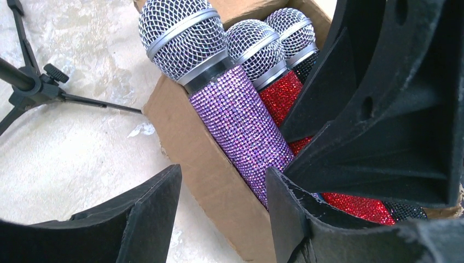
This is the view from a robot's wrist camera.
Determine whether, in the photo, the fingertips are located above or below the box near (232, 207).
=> above
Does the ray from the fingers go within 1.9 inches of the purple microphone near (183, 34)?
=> nope
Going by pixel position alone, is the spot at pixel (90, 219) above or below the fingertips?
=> below
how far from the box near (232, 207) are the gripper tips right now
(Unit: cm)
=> approximately 3.9 centimetres
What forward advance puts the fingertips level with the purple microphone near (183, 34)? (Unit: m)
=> approximately 0.045 metres
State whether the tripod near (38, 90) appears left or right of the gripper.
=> left
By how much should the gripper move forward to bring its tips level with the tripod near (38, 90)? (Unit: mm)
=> approximately 94 millimetres
